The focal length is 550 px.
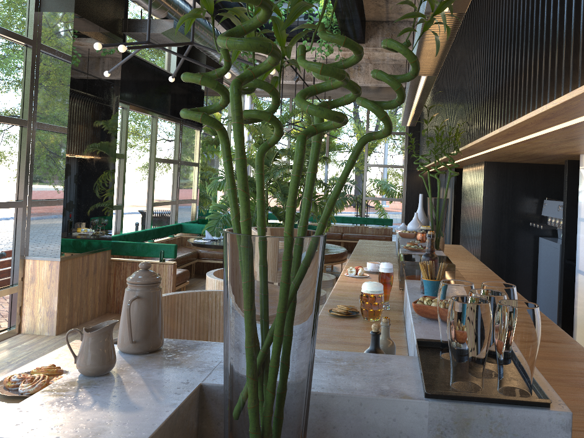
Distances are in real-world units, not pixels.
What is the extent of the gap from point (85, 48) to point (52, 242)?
205cm

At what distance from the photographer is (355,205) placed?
13498 mm

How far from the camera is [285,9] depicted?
8.96 metres

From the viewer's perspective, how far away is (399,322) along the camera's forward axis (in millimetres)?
2516

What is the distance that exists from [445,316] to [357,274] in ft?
7.33

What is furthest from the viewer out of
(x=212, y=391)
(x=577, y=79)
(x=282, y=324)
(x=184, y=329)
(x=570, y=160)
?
(x=570, y=160)

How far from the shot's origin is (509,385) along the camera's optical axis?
125 cm

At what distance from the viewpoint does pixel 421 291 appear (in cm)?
242

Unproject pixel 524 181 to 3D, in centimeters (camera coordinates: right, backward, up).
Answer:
(296, -677, 47)

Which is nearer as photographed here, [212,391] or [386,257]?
[212,391]

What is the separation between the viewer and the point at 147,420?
1.12 meters

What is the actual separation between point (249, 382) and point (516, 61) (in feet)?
8.78

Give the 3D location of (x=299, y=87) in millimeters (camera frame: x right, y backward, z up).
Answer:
(175, -13465, 3247)

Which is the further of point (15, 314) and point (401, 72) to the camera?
point (401, 72)

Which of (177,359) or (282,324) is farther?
(177,359)

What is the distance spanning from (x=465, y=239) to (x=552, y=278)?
2.28 m

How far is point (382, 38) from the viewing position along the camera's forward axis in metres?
9.02

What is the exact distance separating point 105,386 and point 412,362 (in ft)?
2.48

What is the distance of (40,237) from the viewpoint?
5863 millimetres

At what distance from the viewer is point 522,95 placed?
9.28 feet

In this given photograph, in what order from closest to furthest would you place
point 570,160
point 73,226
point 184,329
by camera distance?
point 184,329 < point 570,160 < point 73,226

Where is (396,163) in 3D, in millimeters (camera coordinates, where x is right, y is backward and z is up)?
(2546, -13260, 1353)

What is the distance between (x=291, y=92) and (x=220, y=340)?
448 inches
